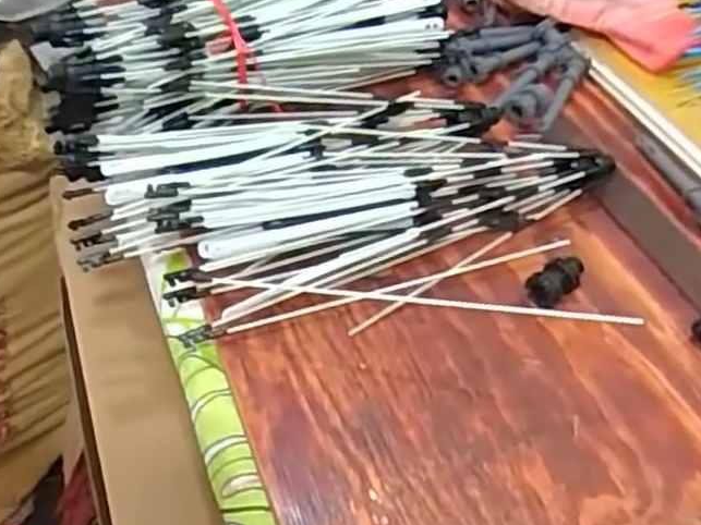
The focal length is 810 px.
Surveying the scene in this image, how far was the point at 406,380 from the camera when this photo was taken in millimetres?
501

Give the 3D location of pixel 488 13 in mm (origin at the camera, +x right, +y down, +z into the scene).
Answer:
(126, -233, 765)

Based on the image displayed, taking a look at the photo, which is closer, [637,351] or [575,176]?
[637,351]

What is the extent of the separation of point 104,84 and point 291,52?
145 millimetres

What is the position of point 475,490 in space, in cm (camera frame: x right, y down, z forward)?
(6.6, 12.4, 45.9)

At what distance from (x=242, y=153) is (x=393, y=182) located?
10.7cm

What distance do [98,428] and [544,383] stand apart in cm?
31.4

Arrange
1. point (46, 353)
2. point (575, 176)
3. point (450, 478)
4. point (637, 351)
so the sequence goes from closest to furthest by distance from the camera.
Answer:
1. point (450, 478)
2. point (637, 351)
3. point (575, 176)
4. point (46, 353)

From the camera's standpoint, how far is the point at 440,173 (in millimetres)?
553

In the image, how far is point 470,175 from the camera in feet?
1.85

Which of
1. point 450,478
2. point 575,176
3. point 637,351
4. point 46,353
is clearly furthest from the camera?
point 46,353

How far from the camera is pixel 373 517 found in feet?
1.45

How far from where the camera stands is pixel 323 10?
2.011 ft

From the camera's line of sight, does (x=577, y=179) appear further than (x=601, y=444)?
Yes

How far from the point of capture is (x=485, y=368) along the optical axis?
1.673 feet

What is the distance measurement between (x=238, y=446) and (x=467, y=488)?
132 mm

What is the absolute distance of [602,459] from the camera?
1.556ft

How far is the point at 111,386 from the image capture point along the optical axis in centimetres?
61.7

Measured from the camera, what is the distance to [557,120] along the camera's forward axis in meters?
0.67

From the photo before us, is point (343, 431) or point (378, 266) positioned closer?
point (343, 431)

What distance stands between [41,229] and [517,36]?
0.55 meters

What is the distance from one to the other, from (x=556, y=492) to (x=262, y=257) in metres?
0.22

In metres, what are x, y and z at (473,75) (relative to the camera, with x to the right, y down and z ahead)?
(0.103, -0.161, 0.702)
